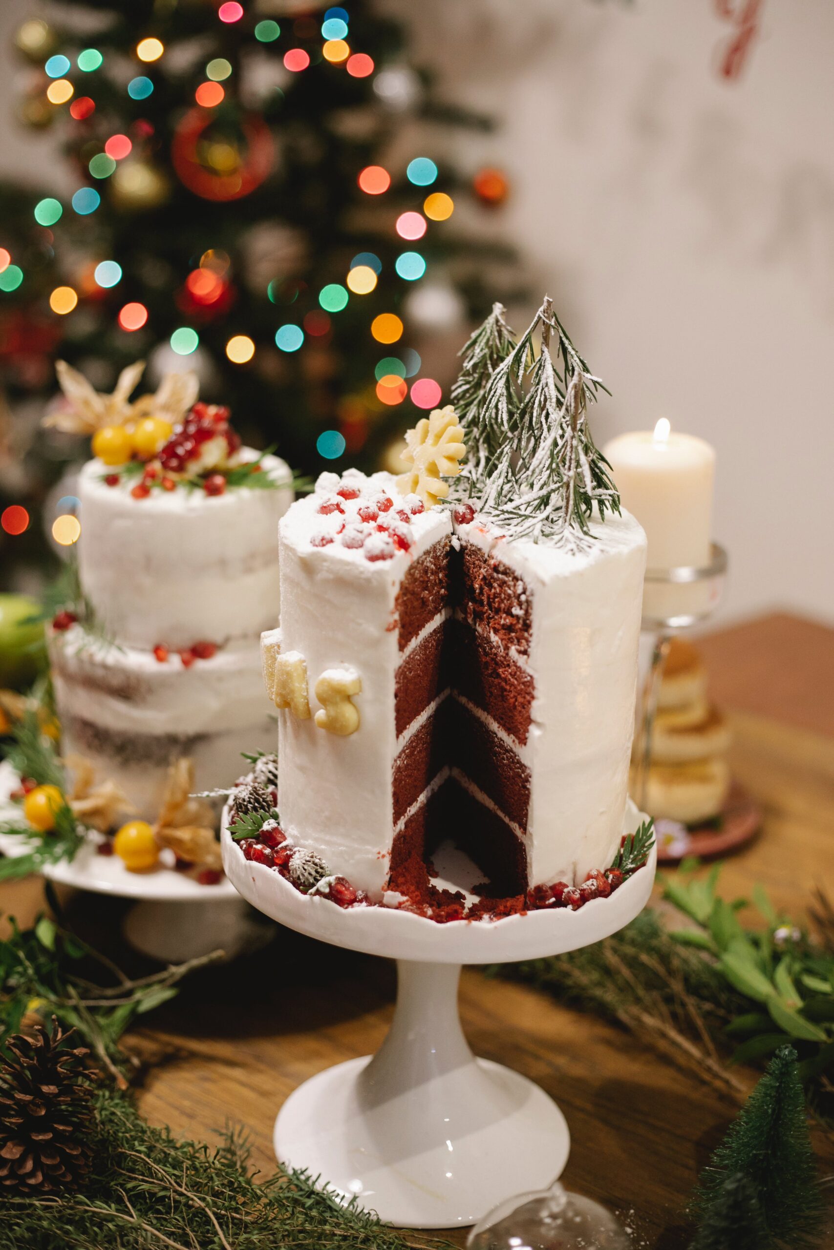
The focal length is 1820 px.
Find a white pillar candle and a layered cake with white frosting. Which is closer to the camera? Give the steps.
White pillar candle: pixel (668, 508), depth ≈ 96.2 cm
Layered cake with white frosting: pixel (457, 672), depth ≈ 83.2 cm
Compare the depths: 83.2 < 96.2
Answer: layered cake with white frosting
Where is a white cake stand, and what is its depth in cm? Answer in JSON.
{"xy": [424, 1063], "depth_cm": 86.3}
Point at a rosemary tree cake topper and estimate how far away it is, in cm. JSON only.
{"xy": [531, 431], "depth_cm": 78.6}
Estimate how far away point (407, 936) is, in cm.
76.2
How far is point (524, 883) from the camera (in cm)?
79.2
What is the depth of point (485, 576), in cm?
78.5
